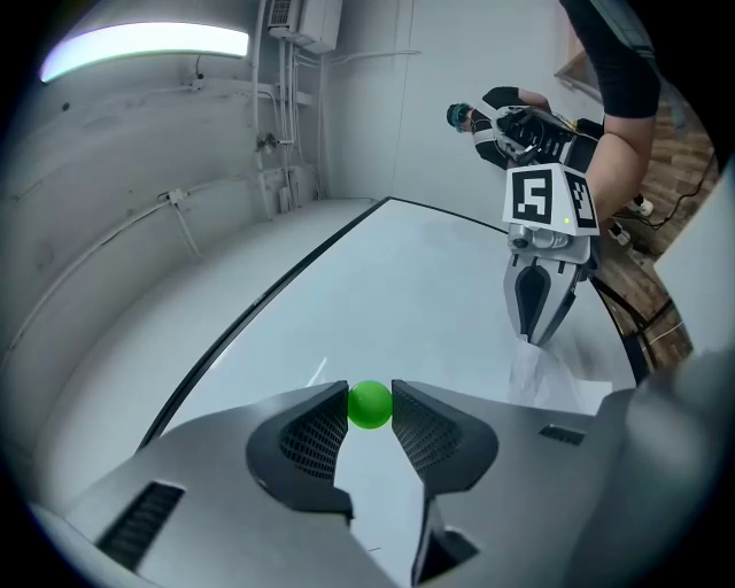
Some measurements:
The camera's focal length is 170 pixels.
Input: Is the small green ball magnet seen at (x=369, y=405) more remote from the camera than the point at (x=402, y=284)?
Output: no
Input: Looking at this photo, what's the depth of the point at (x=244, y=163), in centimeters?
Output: 111.0 centimeters
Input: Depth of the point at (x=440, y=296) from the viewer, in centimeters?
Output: 26.6 centimeters
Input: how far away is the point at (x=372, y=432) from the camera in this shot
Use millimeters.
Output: 138 millimeters
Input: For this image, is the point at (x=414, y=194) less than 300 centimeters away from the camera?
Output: yes
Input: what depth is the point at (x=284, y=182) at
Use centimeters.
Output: 153.1 centimeters
